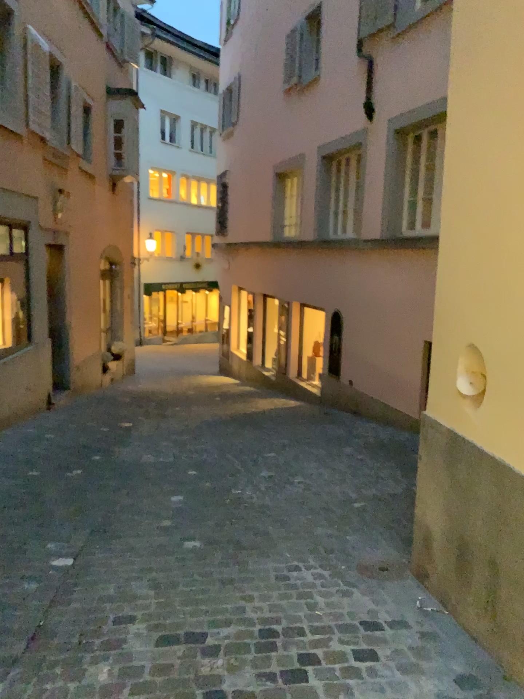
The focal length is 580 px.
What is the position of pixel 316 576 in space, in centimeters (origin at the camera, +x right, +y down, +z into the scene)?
(29, 123, 305)

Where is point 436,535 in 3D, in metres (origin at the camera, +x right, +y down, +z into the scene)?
(0.85, 0.94, 2.82)

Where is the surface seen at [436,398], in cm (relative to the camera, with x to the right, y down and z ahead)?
(87, 28, 288)

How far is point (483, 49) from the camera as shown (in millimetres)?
2393

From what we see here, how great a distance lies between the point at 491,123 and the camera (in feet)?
7.73

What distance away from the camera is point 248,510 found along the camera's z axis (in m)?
4.10

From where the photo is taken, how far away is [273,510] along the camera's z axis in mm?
4090

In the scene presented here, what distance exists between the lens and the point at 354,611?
269 centimetres

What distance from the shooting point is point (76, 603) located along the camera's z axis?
2.80m

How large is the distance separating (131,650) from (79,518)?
5.56 ft

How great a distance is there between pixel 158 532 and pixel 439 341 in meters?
2.13

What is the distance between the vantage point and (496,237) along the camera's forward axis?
234 cm

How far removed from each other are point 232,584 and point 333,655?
30.0 inches

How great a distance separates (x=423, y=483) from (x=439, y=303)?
92 centimetres

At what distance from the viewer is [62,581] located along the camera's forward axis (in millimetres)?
3021

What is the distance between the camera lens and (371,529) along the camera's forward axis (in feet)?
12.2

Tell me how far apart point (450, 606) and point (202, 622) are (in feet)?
3.73
